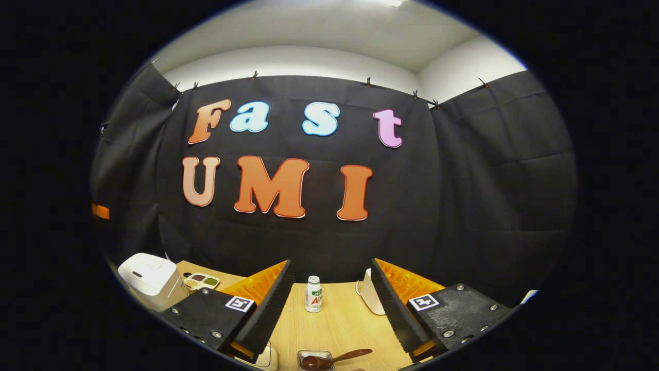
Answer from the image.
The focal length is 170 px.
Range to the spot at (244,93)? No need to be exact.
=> 76 centimeters
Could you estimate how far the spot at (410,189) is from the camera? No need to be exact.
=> 87 centimeters
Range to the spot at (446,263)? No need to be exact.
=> 67 centimeters
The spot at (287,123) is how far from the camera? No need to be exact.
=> 79 centimeters
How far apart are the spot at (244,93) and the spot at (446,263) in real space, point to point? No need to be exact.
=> 166 centimeters
